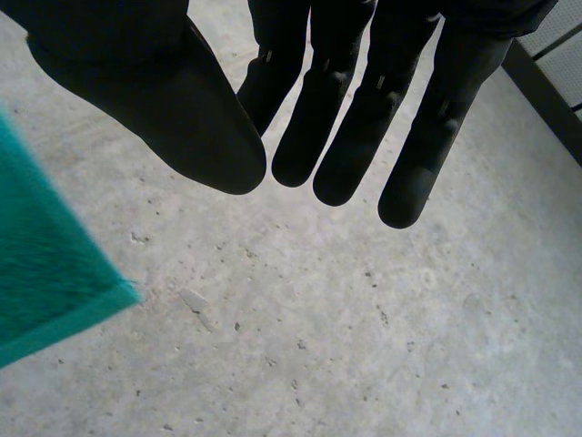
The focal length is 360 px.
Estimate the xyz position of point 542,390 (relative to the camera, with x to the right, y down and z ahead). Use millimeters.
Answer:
(564, 387, 786)

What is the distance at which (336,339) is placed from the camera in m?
0.601

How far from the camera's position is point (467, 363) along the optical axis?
714 mm

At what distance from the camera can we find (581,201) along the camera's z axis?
1.150 meters

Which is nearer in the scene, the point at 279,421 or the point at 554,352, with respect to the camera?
the point at 279,421

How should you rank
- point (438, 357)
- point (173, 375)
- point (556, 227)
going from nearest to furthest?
1. point (173, 375)
2. point (438, 357)
3. point (556, 227)

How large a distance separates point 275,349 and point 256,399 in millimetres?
74

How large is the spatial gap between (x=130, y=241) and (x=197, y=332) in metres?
0.161

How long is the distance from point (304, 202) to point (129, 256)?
309mm

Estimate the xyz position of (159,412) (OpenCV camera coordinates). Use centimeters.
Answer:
(-16.5, 25.3, 45.7)

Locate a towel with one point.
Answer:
(36, 300)

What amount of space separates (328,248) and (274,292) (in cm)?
13.8

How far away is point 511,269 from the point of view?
2.866 feet

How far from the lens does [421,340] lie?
0.680 m

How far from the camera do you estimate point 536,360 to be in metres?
0.811

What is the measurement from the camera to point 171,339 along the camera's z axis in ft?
1.608

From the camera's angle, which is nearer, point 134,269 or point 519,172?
point 134,269

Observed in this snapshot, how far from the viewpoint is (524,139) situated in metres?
1.113
